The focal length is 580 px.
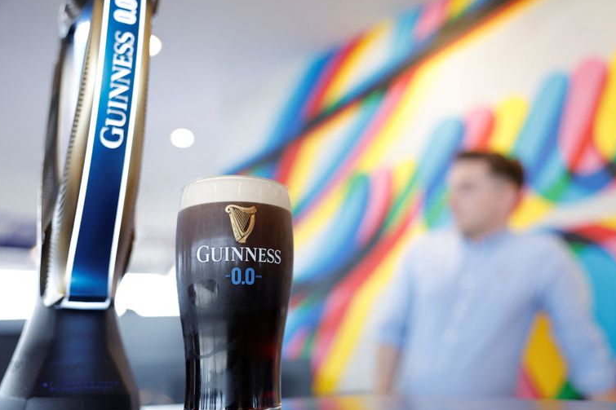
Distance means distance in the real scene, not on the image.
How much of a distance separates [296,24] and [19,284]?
146 inches

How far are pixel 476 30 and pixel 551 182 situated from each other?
0.97 m

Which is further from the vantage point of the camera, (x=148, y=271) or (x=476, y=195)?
(x=148, y=271)

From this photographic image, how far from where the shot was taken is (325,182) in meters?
3.75

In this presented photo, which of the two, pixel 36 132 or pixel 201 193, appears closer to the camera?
pixel 201 193

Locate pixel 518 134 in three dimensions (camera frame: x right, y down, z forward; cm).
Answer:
(101, -34, 274)

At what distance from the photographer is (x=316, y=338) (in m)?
3.57

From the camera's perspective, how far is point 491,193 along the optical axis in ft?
9.18

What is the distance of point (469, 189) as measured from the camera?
289 cm

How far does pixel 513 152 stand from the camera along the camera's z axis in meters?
2.74

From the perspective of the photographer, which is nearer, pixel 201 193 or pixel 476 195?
pixel 201 193

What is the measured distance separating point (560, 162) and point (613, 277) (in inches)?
21.5

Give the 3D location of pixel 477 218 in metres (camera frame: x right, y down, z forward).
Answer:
(0.83, 0.07, 2.81)

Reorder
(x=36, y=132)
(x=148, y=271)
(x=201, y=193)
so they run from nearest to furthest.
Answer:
(x=201, y=193) < (x=36, y=132) < (x=148, y=271)

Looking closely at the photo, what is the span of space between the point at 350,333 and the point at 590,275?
143 cm

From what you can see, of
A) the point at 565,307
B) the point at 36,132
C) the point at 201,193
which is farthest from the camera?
the point at 36,132

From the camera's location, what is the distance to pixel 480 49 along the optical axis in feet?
9.82

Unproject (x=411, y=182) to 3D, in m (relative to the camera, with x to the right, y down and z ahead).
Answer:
(0.58, -0.13, 3.21)

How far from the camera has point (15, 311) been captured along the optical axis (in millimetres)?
5365

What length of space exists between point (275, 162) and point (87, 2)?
3.46 metres

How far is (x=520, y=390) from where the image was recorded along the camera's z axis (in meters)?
2.48

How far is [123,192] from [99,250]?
0.25 ft

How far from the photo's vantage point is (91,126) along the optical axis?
0.68m
